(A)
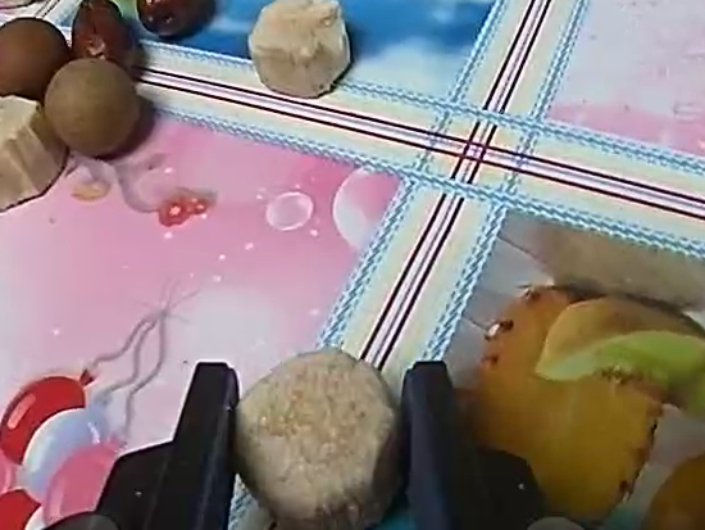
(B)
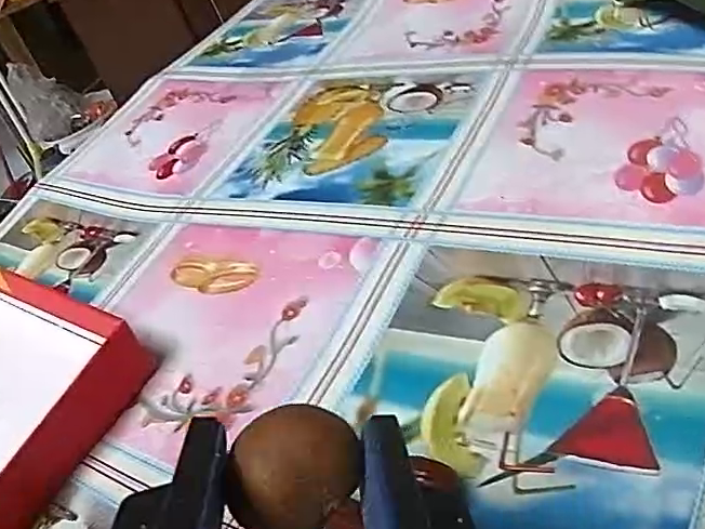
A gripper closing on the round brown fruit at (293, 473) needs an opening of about 3 centimetres.
